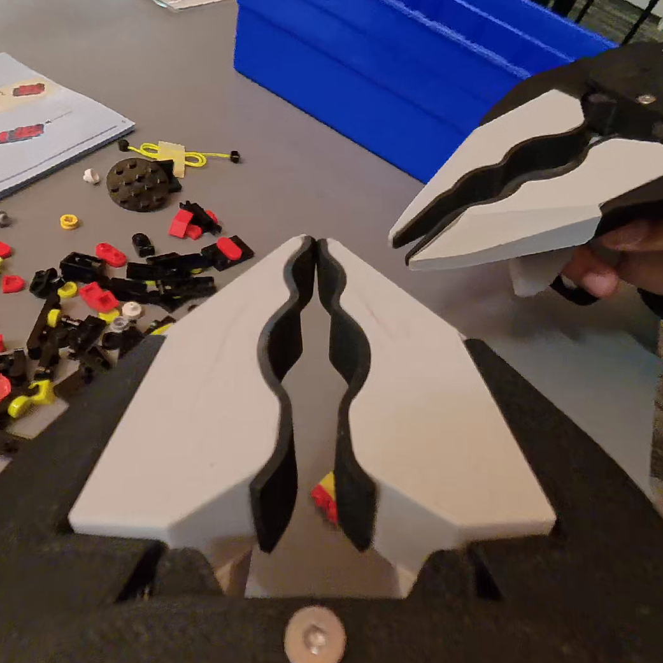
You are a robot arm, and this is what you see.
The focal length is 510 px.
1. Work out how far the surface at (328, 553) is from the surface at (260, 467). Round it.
14 cm.
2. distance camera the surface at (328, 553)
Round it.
20 cm.
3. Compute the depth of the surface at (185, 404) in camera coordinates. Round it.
8 cm.
